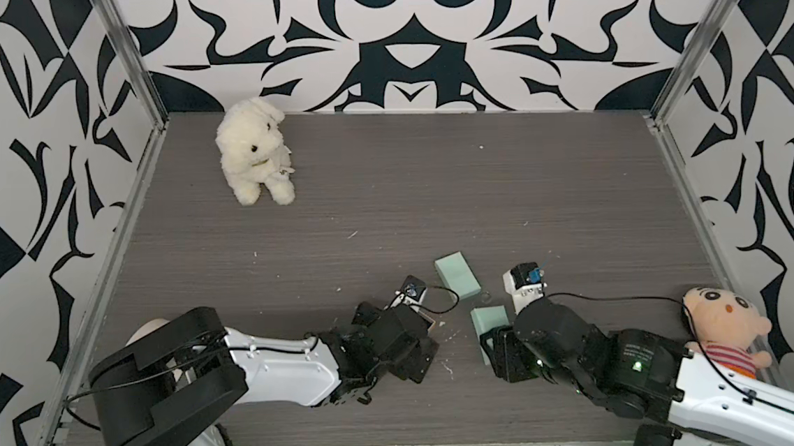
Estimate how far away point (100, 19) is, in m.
1.033
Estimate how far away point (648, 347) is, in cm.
54.9
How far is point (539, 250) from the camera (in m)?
1.014
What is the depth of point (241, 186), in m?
1.055
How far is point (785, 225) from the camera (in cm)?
89.5
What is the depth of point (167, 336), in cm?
48.2
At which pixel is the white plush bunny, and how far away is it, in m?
(255, 155), 0.951 m
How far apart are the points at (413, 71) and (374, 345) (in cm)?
67.3
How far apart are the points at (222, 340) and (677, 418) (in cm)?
44.9
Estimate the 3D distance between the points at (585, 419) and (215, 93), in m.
0.996
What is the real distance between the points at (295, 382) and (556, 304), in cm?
29.2
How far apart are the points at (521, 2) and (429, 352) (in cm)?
69.5
